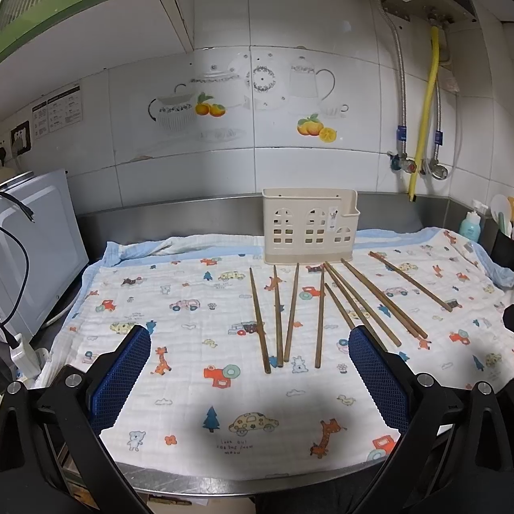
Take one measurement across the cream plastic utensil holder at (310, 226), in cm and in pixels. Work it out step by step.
Physical size ≈ 15.3 cm
Edges: (310, 188), (312, 263)
Apparent size = √((312 − 310)² + (263 − 188)²) = 75 px
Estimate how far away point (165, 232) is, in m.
0.561
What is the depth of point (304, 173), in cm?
55.6
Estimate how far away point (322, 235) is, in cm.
46.6
